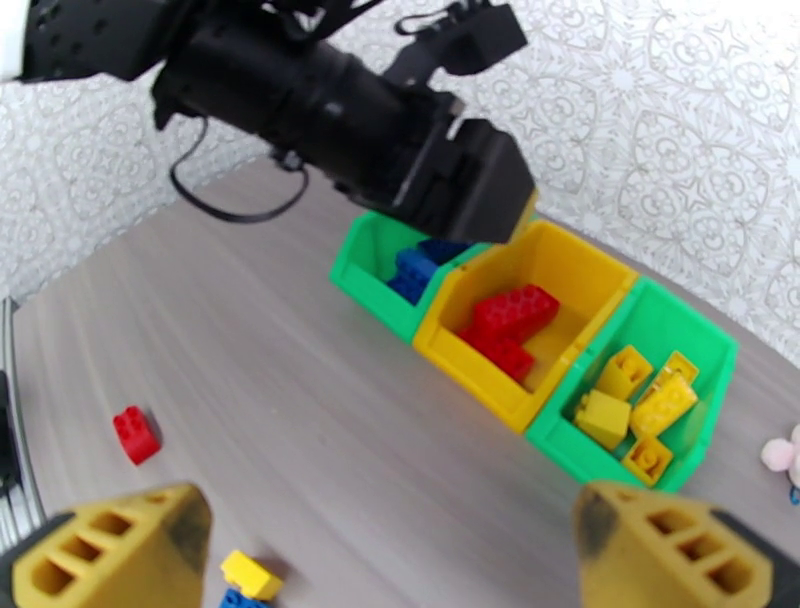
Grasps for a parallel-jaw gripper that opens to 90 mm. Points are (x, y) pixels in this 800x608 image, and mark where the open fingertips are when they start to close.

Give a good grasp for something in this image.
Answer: [[118, 450], [159, 421]]

